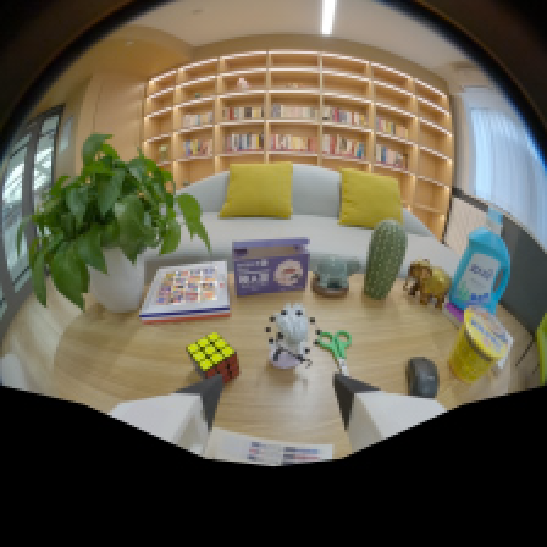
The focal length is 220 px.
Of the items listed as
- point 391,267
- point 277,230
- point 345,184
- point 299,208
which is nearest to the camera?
point 391,267

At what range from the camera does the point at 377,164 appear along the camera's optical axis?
6.395 feet

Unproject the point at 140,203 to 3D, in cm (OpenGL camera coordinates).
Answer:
(-21.3, 11.4, -27.9)

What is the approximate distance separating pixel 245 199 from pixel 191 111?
201.9 cm

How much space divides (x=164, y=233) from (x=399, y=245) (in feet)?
1.621

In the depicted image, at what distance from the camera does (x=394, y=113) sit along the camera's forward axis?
159.0cm

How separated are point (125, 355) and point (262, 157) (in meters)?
2.426

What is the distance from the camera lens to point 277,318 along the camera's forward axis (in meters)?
0.288

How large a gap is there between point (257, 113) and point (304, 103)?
55.3 cm

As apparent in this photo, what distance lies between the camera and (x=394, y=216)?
3.616 feet

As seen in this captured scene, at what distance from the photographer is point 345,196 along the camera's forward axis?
3.651ft

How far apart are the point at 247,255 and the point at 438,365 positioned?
1.497 ft

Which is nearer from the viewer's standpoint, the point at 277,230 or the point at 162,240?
the point at 162,240

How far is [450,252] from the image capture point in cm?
95.9

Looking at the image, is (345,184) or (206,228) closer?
(206,228)

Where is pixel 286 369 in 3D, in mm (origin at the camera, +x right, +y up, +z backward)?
(21, -152, -318)

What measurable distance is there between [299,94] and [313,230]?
1.793 m

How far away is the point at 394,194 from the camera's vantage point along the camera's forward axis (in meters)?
1.114

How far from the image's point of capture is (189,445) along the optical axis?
0.064 meters

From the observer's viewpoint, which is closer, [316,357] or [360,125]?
[316,357]

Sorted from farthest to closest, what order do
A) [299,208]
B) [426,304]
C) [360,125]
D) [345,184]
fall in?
1. [360,125]
2. [299,208]
3. [345,184]
4. [426,304]

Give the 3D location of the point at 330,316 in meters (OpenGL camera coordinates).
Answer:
(0.119, -0.086, -0.427)

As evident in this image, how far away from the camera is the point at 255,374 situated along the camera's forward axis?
30.9 centimetres
